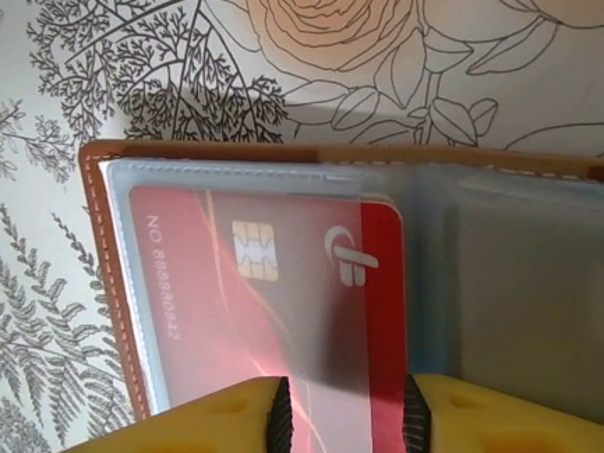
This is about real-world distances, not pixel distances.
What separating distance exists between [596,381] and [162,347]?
8.7cm

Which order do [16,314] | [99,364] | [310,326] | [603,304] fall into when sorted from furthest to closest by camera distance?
[16,314] > [99,364] > [310,326] > [603,304]

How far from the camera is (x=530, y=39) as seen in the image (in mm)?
73

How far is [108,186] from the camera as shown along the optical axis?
0.114m

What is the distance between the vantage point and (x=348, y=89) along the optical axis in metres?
0.092

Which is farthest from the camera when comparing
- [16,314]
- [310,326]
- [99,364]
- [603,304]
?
[16,314]

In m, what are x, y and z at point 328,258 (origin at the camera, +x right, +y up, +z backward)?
(0.004, -0.005, -0.089)

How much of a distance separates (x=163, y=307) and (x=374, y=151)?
0.057m

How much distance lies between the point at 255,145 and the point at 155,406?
0.226 feet

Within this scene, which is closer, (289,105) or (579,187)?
(579,187)

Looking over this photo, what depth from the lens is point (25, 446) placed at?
231mm

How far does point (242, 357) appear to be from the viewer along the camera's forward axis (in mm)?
109

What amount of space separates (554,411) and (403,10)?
0.062 meters

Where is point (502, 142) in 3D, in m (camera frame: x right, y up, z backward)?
(0.030, 0.013, -0.080)

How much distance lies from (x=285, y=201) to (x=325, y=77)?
0.023 meters

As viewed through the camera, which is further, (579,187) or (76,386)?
(76,386)

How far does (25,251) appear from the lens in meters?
0.178

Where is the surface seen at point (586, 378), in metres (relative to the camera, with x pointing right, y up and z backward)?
(0.038, -0.020, -0.071)

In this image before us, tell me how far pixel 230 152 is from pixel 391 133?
0.099ft

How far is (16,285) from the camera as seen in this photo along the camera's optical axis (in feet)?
0.621

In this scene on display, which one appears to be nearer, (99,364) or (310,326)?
(310,326)

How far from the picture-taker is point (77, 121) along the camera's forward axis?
140mm

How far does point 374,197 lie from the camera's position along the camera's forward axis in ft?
0.266
